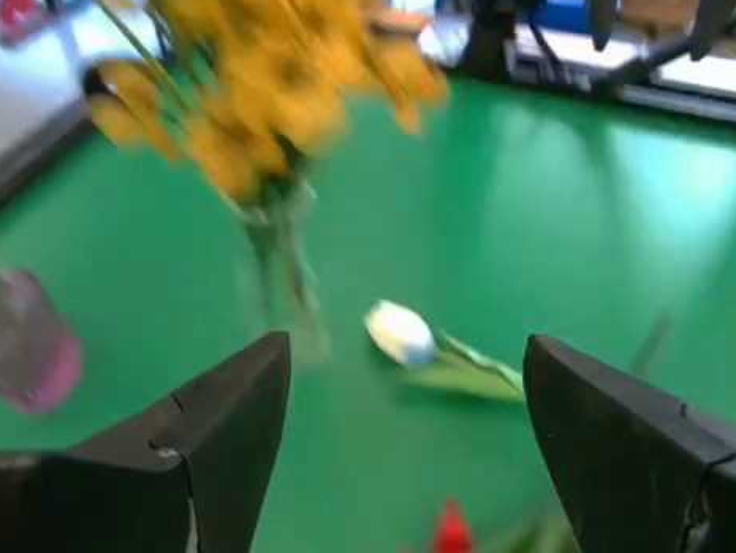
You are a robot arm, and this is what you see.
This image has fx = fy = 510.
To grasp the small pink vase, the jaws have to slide left.
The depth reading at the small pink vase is 31 cm.
